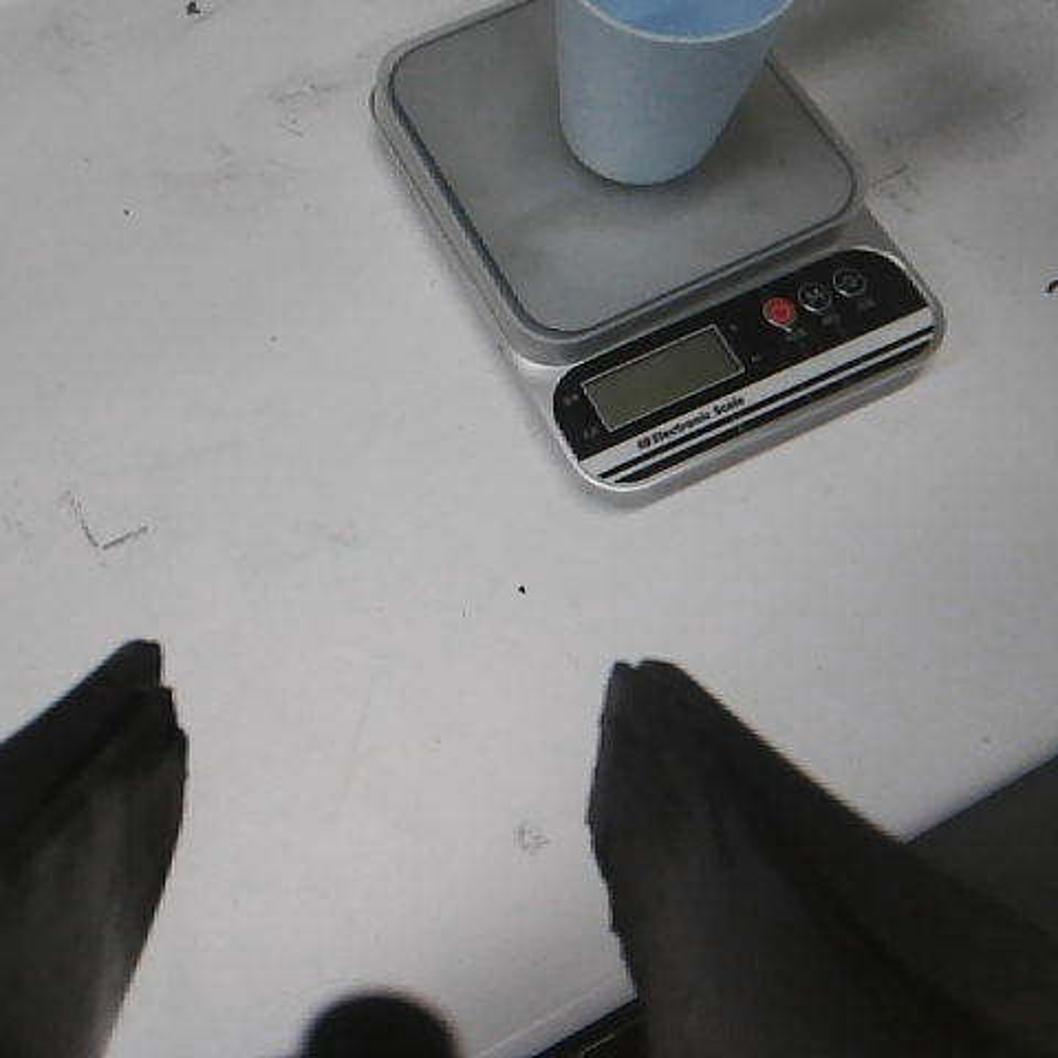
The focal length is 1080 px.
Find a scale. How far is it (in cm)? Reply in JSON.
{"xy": [735, 375], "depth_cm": 38.1}
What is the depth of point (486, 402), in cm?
40.2
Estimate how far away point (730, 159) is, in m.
0.397
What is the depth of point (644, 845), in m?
0.107
